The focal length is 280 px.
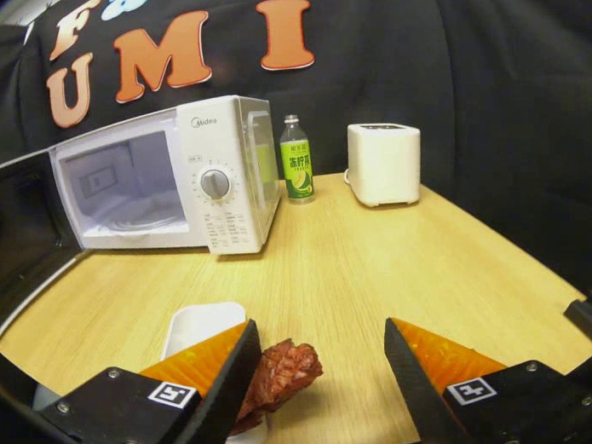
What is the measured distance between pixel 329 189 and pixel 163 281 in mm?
460

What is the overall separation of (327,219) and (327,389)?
1.189 ft

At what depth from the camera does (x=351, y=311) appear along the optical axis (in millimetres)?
269

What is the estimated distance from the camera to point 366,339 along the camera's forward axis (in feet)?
0.74

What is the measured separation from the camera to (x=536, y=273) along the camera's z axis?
23.8 cm

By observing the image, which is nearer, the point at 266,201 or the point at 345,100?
the point at 266,201

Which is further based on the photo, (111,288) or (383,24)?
(383,24)

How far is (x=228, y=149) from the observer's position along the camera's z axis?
319mm

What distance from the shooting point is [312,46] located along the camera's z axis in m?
0.62

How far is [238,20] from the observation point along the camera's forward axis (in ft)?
1.87

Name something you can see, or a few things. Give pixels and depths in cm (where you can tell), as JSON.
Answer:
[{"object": "green bottle", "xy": [296, 160], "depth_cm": 55.1}, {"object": "white microwave", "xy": [214, 179], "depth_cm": 33.2}, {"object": "small white dish", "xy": [201, 323]}, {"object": "white toaster", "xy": [382, 164], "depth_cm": 45.8}]

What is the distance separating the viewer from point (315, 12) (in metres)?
0.56

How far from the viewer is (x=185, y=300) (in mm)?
318

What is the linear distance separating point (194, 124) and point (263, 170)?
16.4cm

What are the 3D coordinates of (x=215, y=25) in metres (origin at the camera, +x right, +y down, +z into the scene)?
(-0.263, -0.658, 0.571)

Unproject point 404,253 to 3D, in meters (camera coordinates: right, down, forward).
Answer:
(0.151, 0.052, 0.355)

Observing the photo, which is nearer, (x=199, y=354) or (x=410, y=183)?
(x=199, y=354)

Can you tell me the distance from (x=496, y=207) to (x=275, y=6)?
974 millimetres
